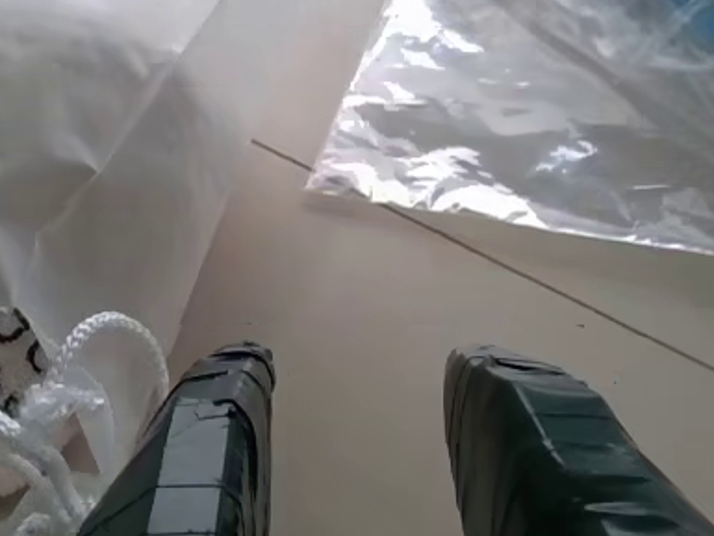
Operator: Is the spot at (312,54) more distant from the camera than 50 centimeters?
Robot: no
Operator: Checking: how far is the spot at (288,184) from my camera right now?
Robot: 24.7 centimeters
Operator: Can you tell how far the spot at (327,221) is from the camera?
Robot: 23.8 centimeters
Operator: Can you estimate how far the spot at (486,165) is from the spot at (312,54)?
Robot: 8.4 centimeters
